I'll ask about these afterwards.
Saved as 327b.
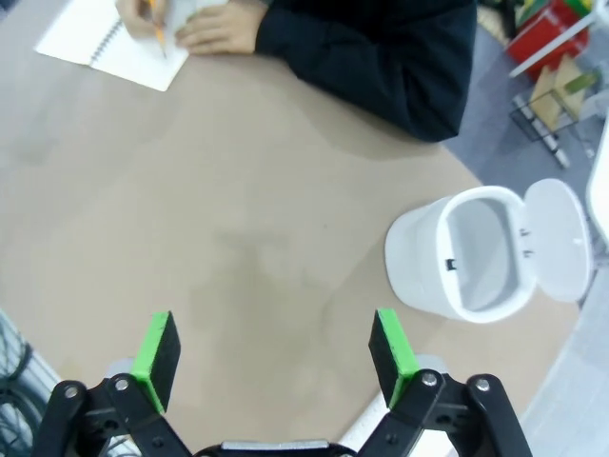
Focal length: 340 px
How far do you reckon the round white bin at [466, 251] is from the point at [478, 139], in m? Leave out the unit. 1.317
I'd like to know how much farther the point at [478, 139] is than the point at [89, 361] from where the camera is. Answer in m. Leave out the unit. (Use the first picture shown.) 1.126
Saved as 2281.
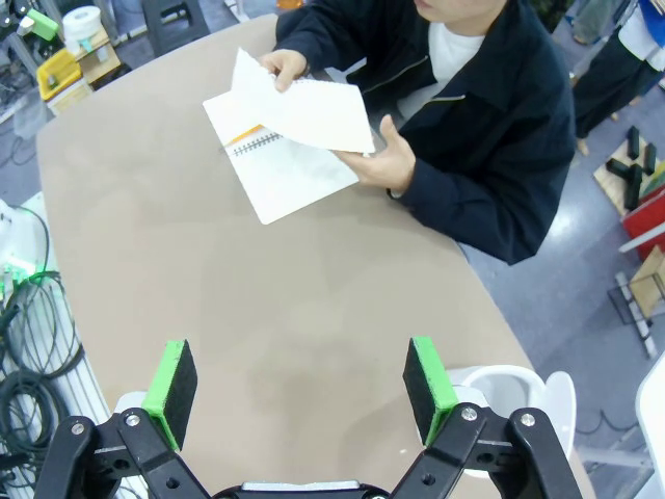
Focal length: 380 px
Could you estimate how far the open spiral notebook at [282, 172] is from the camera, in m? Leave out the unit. 0.592
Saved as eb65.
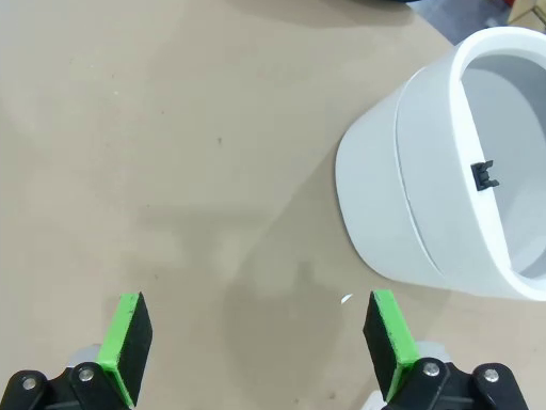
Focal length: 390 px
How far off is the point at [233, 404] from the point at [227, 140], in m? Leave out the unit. 0.176
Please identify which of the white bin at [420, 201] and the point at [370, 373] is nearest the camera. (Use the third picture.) white bin at [420, 201]
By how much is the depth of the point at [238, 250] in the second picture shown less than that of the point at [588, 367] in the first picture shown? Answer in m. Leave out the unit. 0.597
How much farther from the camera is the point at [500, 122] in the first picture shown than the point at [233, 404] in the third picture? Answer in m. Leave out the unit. 1.286
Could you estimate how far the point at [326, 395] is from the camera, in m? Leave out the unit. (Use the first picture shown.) 0.406
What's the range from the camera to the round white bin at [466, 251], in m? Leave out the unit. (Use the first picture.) 0.435
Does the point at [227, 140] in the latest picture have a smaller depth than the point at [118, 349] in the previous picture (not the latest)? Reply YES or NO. YES.
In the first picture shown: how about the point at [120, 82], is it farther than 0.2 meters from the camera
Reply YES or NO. YES.
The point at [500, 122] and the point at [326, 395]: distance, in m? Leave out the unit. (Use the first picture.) 1.680
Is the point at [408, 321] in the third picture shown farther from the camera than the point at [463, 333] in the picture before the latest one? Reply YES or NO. NO.
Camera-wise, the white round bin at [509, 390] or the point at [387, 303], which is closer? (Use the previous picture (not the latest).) white round bin at [509, 390]
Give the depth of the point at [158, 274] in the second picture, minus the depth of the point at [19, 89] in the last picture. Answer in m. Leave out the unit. 0.304
